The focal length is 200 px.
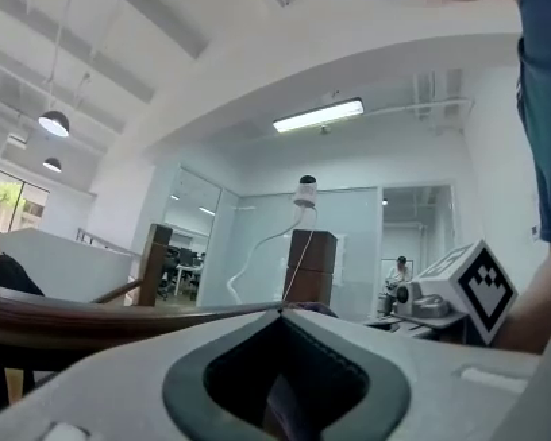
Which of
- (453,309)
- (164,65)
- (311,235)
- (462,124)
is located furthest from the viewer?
(164,65)

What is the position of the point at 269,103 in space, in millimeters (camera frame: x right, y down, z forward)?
(-49, -817, 1288)

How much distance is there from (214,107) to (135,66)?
276.6 cm

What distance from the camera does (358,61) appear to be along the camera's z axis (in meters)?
0.865

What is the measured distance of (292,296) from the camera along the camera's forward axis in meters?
0.704

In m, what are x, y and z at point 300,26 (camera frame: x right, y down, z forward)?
(0.178, -1.536, 1.209)

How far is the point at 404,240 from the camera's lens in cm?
415.1

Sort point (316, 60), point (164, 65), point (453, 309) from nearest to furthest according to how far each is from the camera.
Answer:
point (453, 309)
point (316, 60)
point (164, 65)

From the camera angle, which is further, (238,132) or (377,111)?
(238,132)

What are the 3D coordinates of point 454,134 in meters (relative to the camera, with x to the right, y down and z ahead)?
(2.399, -1.150, 2.029)

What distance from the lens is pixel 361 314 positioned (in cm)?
218.5

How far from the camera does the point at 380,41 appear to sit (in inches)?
30.21

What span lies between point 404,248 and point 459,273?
16.077 ft

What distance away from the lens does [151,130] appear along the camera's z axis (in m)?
2.261

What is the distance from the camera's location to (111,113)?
349.8 cm

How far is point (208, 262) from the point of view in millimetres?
3407

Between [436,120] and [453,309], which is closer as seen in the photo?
[453,309]

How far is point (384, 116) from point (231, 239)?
3323 millimetres

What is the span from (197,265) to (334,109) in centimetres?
463.1

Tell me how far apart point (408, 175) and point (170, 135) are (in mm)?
2832

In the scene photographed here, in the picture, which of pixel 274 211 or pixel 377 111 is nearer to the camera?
pixel 377 111

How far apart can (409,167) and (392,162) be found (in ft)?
0.824

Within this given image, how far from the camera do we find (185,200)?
3524 mm
